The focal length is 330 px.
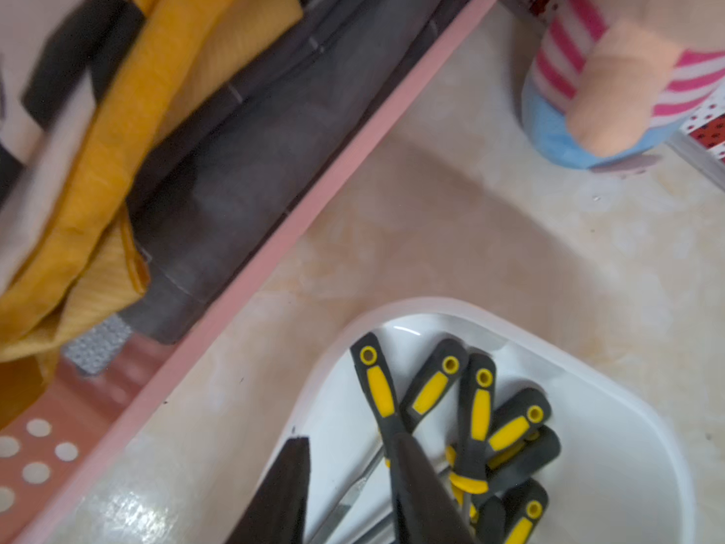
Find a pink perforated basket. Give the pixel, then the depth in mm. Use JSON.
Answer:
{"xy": [280, 241], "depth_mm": 94}

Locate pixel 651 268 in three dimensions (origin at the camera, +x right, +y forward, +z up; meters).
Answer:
(0.181, 0.217, 0.002)

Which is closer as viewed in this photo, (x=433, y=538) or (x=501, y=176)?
(x=433, y=538)

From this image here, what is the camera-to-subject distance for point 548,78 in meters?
0.156

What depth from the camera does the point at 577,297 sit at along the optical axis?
207 mm

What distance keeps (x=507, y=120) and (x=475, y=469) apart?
0.183m

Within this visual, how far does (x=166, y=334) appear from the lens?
0.341 feet

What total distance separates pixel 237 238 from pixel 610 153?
0.478 ft

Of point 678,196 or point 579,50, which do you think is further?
point 678,196

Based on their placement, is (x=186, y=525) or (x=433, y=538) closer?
(x=433, y=538)

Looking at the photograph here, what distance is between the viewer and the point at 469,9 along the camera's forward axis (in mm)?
107

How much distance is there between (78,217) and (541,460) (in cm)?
21.6

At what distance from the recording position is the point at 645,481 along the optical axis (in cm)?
15.4

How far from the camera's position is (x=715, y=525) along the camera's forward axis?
0.220m

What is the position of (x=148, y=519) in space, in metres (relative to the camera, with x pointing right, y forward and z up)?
(-0.108, 0.163, -0.116)

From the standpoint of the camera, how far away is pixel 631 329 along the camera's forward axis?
0.700 ft

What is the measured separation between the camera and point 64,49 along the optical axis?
77 millimetres

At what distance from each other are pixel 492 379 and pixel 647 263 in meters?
0.134
